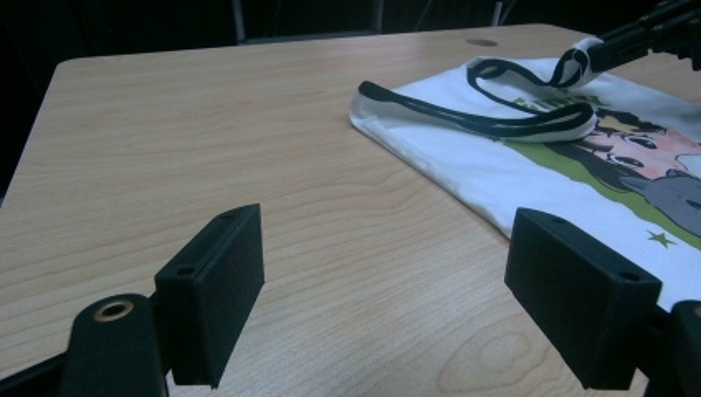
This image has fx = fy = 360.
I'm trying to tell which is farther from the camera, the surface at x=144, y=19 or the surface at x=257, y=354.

The surface at x=144, y=19.

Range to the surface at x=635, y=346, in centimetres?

6.5 cm.

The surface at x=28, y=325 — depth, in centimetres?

14.1 cm.

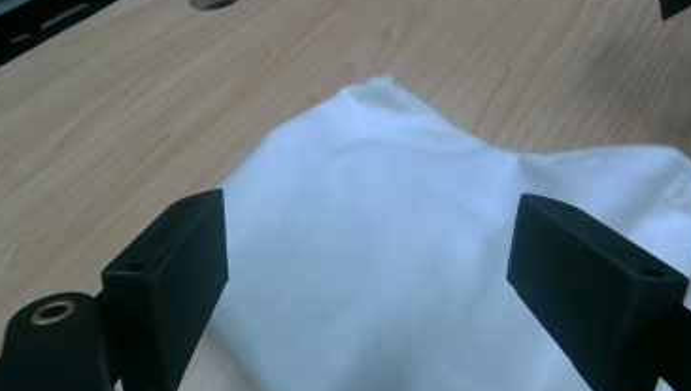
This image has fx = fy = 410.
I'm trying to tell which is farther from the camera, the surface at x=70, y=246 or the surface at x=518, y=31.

The surface at x=518, y=31.

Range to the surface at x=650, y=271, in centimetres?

6.8 cm.

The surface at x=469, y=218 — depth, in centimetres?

17.6 cm.

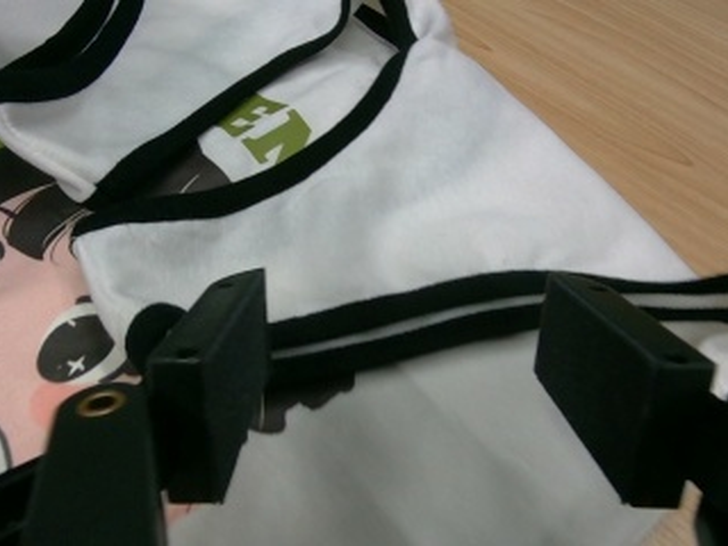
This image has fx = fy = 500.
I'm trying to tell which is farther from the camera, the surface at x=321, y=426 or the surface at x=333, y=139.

The surface at x=333, y=139.

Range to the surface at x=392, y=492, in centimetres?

11.3 cm.

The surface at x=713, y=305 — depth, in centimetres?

13.7 cm.

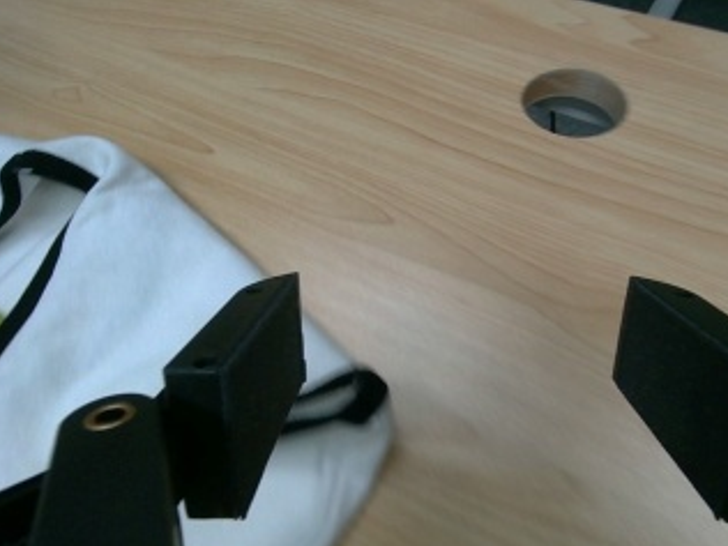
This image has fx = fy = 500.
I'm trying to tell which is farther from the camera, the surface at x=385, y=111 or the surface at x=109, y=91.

The surface at x=109, y=91.

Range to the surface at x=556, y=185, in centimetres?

20.6 cm.

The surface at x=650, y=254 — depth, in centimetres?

18.1 cm.

